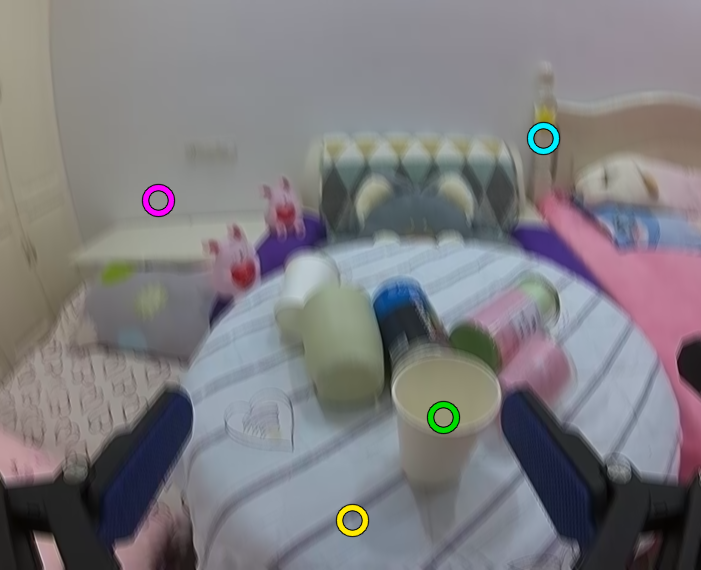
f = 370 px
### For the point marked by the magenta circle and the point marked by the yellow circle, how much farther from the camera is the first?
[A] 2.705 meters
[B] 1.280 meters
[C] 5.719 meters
B

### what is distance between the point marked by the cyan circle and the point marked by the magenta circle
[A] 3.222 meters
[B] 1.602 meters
B

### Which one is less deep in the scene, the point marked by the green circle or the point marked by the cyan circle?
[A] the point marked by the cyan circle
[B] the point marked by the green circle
B

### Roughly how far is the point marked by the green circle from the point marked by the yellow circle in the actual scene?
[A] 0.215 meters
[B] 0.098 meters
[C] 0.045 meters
B

